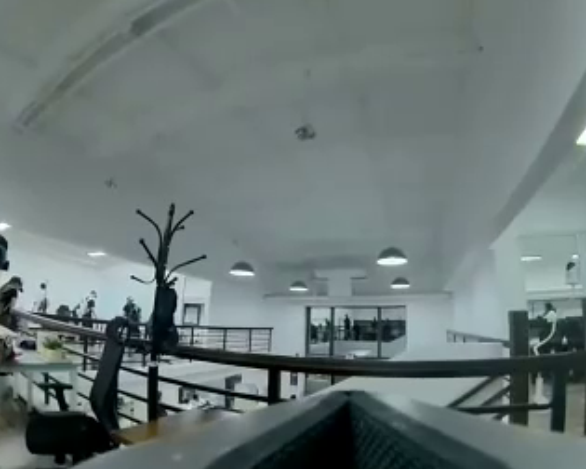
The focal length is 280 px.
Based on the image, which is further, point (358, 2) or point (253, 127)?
point (253, 127)

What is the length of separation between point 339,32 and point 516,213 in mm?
2383

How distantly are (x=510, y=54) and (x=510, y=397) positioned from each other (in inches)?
114.92

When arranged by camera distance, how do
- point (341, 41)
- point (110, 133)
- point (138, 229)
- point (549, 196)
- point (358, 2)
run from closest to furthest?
point (358, 2) → point (341, 41) → point (549, 196) → point (110, 133) → point (138, 229)

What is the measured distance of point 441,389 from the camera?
2183mm

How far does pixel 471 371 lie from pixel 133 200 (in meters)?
5.367

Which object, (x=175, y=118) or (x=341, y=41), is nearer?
(x=341, y=41)

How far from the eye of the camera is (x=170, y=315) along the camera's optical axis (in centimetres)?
126.9

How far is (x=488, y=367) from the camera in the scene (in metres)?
0.995

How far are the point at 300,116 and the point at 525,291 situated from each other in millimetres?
3796

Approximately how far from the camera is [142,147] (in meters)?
4.174

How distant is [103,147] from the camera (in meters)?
4.131

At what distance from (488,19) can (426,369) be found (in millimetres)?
2720

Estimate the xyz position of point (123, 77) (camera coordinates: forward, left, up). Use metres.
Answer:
(2.866, 1.983, 1.804)

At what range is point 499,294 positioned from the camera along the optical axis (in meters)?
3.069

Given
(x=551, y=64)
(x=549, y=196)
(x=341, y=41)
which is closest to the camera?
(x=551, y=64)

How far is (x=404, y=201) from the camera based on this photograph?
5165mm

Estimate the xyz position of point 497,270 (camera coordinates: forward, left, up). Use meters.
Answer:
(3.171, -2.770, -0.470)

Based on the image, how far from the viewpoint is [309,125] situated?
2604 millimetres

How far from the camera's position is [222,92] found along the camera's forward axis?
314.9 centimetres

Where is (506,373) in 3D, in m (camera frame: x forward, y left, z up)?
(0.957, -0.959, -0.633)

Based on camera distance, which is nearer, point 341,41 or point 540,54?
point 540,54

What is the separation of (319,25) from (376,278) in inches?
226.75
